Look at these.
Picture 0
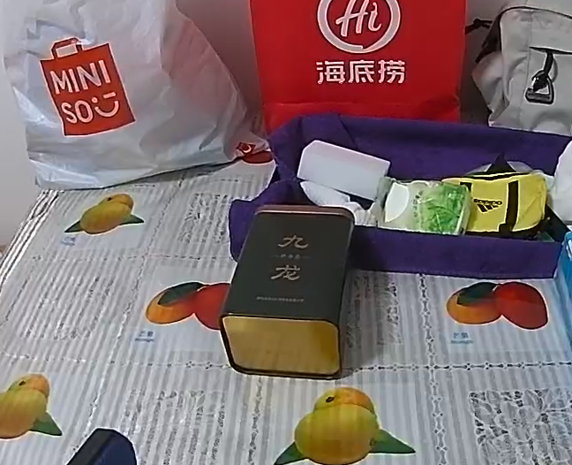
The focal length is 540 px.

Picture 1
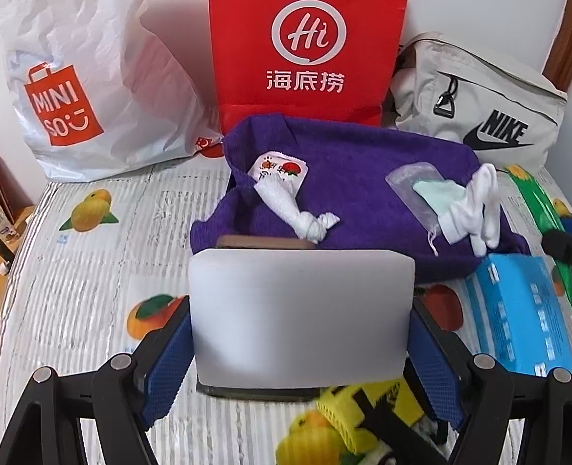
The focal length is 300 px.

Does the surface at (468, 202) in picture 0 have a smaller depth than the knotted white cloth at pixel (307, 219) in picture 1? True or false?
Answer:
False
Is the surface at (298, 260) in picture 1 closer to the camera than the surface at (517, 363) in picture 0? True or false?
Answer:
True
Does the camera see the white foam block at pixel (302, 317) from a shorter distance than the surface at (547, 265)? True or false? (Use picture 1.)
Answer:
True
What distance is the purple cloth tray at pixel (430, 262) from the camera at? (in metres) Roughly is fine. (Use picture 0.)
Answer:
0.44
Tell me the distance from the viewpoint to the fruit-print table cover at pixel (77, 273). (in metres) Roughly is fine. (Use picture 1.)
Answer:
0.27
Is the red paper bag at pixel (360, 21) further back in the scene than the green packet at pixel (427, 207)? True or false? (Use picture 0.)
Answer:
True
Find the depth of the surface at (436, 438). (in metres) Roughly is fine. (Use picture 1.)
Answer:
0.19
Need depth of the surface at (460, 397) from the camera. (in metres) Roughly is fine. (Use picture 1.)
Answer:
0.06
